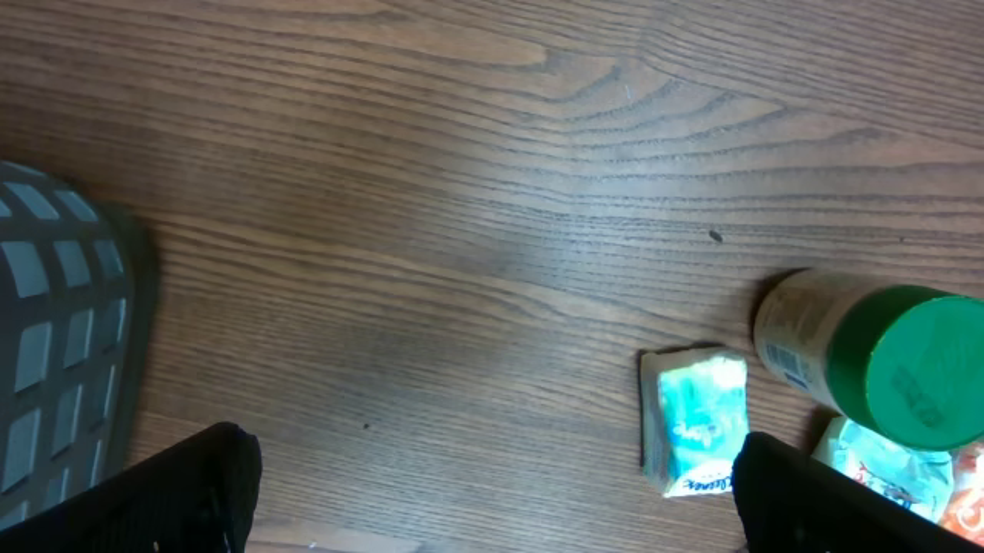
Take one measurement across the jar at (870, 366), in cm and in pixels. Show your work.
True size ~ 6.3 cm
Edges: (860, 423), (887, 280)
Size in pixels = sqrt((887 - 860)**2 + (423 - 280)**2) = 146 px
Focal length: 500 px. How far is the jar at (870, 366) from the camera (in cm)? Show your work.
Depth = focal length * true size / size in pixels = 500 * 6.3 / 146 = 21.6 cm
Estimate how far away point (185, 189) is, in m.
0.26
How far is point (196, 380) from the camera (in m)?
0.27
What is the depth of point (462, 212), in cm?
26.5
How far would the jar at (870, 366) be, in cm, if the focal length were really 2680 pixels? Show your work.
Depth = focal length * true size / size in pixels = 2680 * 6.3 / 146 = 115.6 cm
